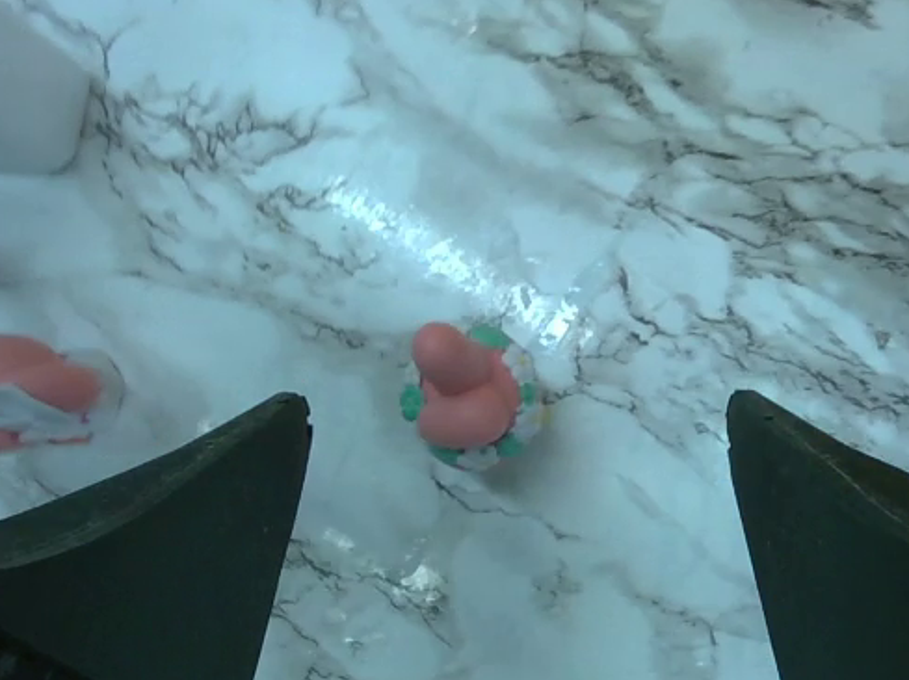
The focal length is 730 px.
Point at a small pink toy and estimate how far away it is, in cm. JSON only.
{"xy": [15, 392], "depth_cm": 21.4}
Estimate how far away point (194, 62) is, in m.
0.287
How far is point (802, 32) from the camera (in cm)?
27.2
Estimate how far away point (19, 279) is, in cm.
27.7
